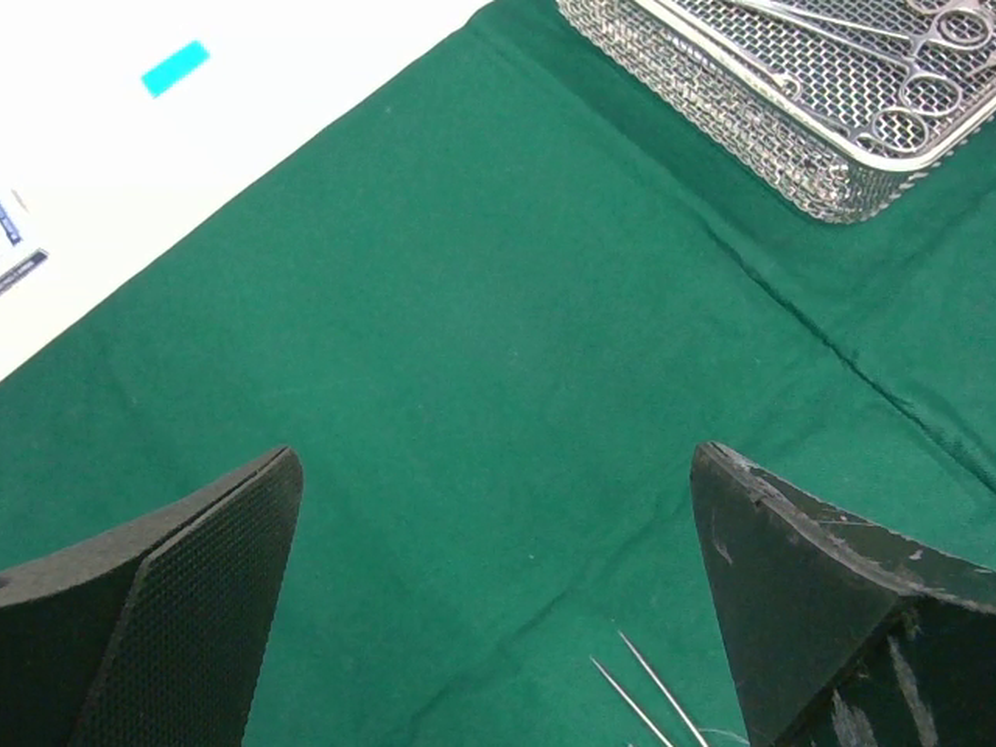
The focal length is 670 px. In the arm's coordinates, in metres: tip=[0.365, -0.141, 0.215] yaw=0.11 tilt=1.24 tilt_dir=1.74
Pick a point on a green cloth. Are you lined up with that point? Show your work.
Green cloth: at (509, 299)
Spot straight below the gripper: (561, 555)
Offset right in the image ≈ -0.024 m
Offset up in the image ≈ 0.136 m
Image right, in the arm's axes = (cos(yaw), sin(yaw)) = (cos(0.11), sin(0.11)) = (0.994, 0.110)
Image up, in the arm's axes = (-sin(yaw), cos(yaw)) = (-0.110, 0.994)
Move = offset right * image right + offset up * image up = -0.024 * (0.994, 0.110) + 0.136 * (-0.110, 0.994) = (-0.039, 0.133) m
New position = tip + move = (0.365, -0.141) + (-0.039, 0.133) = (0.326, -0.008) m
Distance to move = sqrt((-0.039)^2 + 0.133^2) = 0.139 m
Lined up (within 0.02 m)? 0.139 >= 0.02, so no
